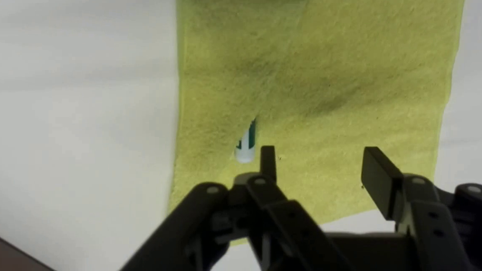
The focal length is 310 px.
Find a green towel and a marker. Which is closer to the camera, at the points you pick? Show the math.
Green towel: at (321, 58), depth ≈ 22.4 cm
Marker: at (245, 148), depth ≈ 27.1 cm
Compare the depths: 22.4 < 27.1
Answer: green towel
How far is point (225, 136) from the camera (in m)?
0.263
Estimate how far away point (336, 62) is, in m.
0.227
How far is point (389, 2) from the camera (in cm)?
20.0
